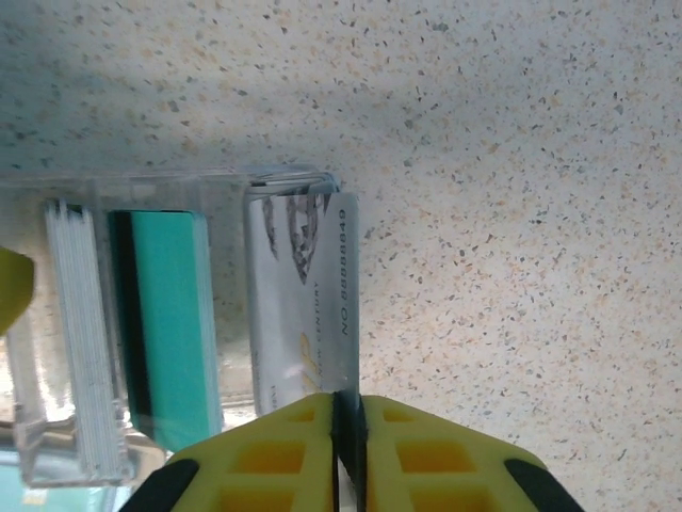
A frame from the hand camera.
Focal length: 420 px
Depth of pixel (110, 287) from the viewer? 15 cm.
How much distance lies between pixel (422, 57) and pixel (623, 41), point to point? 11 cm.
For this image, is the camera closer to pixel (179, 243) or not, when compared with pixel (422, 57)? Answer yes or no. Yes.
Given 40 cm, is pixel (554, 136) nearer the camera than that? Answer yes or no. Yes.
Estimate the distance from the camera to pixel (645, 432). 24 cm.
Based on this photo, what's the distance between pixel (201, 369) and pixel (554, 136)? 19 cm.
Depth of pixel (623, 41) from the viewer? 20 cm.
Tell me the distance from the viewpoint to pixel (201, 369). 13 cm.
